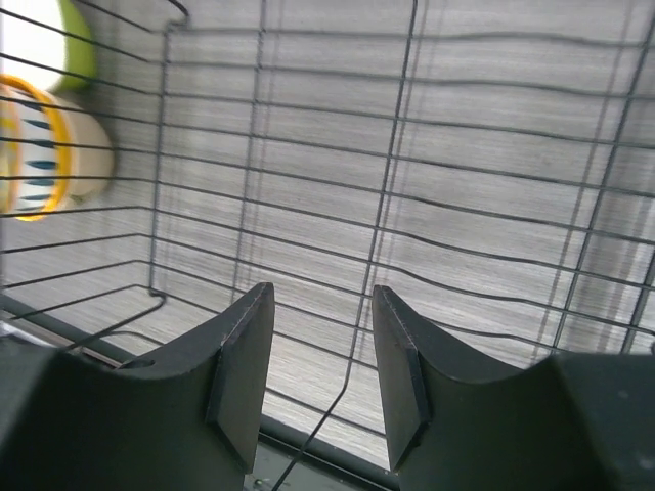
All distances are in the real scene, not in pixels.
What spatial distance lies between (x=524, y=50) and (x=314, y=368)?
11.51 inches

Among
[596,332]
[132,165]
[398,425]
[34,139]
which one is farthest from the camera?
[132,165]

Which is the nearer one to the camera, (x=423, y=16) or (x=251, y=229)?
(x=423, y=16)

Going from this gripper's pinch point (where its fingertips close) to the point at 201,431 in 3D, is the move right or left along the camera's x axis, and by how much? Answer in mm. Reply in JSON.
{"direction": "left", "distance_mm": 18}

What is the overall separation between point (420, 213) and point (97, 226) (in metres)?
0.350

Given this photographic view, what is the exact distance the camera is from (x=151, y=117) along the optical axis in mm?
388

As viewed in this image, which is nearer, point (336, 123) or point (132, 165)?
point (336, 123)

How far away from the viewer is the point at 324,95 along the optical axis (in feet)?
1.044

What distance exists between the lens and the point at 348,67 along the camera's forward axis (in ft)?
1.010

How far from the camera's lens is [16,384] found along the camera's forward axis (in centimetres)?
3.2

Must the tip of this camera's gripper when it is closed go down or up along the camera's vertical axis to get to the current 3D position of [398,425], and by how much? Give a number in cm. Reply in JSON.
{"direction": "down", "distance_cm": 2.5}

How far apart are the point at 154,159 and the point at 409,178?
25.4cm

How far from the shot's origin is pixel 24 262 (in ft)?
1.626

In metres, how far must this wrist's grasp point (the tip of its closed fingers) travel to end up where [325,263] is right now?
0.188

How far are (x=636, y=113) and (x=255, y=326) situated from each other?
0.881ft

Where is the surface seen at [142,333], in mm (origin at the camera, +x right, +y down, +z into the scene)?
(-202, 97, 432)

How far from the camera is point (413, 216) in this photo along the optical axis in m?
0.304

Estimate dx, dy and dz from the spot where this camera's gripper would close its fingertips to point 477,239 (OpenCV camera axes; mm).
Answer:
(110, -22, 139)

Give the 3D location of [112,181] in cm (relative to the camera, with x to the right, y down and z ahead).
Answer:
(-22.9, -6.7, 42.0)

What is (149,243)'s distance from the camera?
16.17 inches

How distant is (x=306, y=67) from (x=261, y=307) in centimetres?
25.8

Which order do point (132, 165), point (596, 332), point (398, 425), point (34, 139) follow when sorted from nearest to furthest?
point (398, 425), point (596, 332), point (34, 139), point (132, 165)

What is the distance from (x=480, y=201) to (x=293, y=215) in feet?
0.494

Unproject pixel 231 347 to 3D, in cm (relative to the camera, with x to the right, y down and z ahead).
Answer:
(-2.1, 2.2, 8.5)

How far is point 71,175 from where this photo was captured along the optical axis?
0.342 m

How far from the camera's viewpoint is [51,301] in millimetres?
486

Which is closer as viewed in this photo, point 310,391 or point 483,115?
point 483,115
